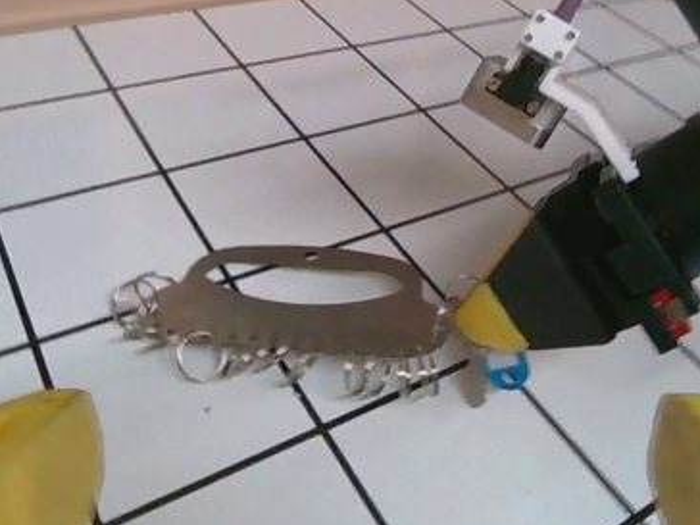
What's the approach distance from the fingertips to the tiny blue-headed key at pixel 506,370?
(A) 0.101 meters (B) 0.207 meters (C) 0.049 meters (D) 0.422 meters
(B)

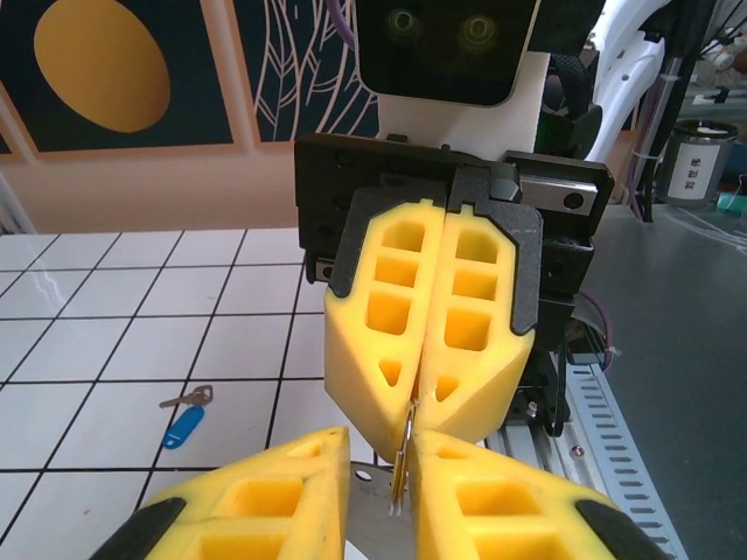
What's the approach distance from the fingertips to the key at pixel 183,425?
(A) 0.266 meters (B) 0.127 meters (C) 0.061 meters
(A)

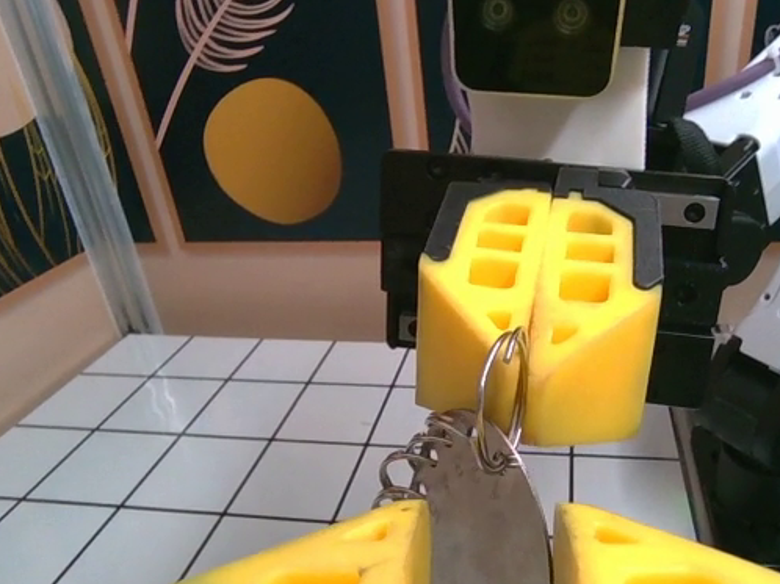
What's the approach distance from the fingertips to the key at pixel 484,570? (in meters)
0.013 meters

